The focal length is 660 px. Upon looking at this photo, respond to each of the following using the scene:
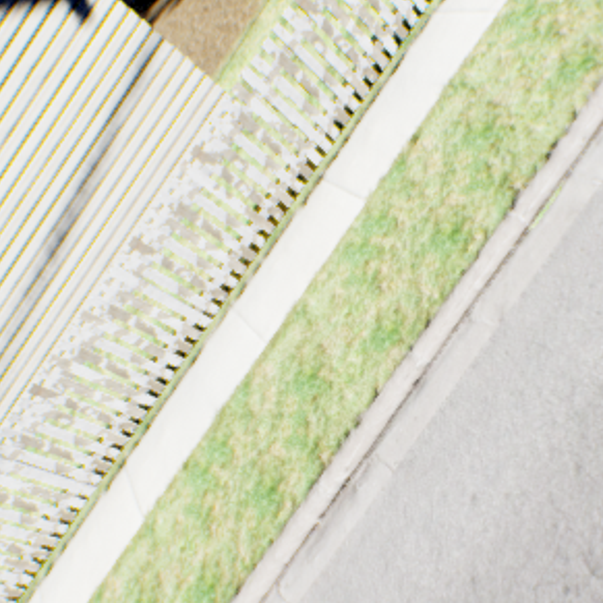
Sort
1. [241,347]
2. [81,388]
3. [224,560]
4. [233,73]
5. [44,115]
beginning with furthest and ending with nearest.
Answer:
[233,73] > [44,115] > [81,388] > [241,347] > [224,560]

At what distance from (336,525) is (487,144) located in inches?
136

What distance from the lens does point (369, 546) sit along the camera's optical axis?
15.2 feet

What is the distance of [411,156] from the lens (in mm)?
6621

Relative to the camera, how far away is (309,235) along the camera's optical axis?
739 centimetres

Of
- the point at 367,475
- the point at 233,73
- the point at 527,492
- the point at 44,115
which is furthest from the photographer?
the point at 233,73

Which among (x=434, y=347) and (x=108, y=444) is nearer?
(x=434, y=347)

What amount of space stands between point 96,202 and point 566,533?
27.8 ft

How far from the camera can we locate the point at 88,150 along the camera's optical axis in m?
10.1

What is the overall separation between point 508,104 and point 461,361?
2.44 m

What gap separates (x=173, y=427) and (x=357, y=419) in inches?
117

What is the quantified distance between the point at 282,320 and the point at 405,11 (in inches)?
152

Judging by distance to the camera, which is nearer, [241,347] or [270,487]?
[270,487]

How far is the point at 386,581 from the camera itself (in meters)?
4.35

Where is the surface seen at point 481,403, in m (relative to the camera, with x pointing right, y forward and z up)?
(1.29, 4.51, -0.72)

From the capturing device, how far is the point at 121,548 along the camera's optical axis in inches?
280

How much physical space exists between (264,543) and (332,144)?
16.0 feet

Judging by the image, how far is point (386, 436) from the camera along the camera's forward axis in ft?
16.7

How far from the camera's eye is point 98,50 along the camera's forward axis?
976 cm

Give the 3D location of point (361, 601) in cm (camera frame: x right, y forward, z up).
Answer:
(42, 442, -212)

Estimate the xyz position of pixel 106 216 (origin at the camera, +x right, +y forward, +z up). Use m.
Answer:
(-2.67, 10.41, 1.12)

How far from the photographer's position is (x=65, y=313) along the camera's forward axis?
10.6 metres

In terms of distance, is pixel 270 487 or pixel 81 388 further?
pixel 81 388
